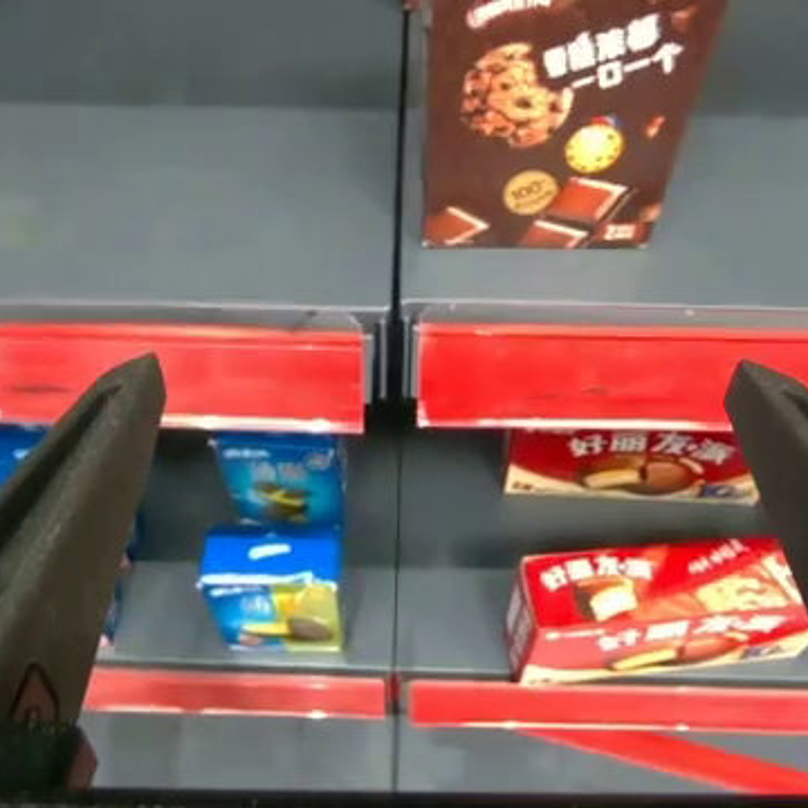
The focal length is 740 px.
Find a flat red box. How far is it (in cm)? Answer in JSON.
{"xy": [669, 611], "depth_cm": 52.4}
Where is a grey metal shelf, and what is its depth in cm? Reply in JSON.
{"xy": [43, 203], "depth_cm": 31.8}
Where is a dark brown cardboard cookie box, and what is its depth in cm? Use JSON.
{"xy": [555, 113], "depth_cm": 26.2}
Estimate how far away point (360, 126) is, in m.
0.362
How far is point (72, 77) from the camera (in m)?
0.383
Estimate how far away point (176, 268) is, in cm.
29.5
